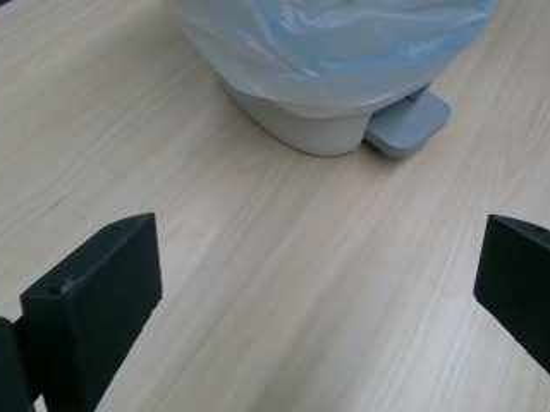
What's the z-distance of the spot at pixel (x=116, y=139) from the camera?
A: 44.4 cm B: 90.4 cm C: 31.1 cm D: 63.3 cm
Answer: C
What's the camera depth reading for the spot at pixel (x=531, y=294)?
A: 7.9 cm B: 16.5 cm
Answer: A
What depth does the camera see the spot at pixel (x=272, y=129) at?
A: 30.0 cm B: 58.8 cm C: 115.4 cm
Answer: A
Which one is farther, camera-wise: the spot at pixel (x=86, y=318) or the spot at pixel (x=471, y=23)?
A: the spot at pixel (x=471, y=23) B: the spot at pixel (x=86, y=318)
Answer: A
Give an estimate of the distance between the spot at pixel (x=272, y=129) and the spot at pixel (x=19, y=241).
A: 41.8 cm B: 4.5 cm C: 19.9 cm D: 9.5 cm
Answer: C
How far from the camera would you say the spot at pixel (x=19, y=241) is?
A: 26.4 cm B: 37.0 cm C: 18.8 cm D: 13.4 cm
Answer: A
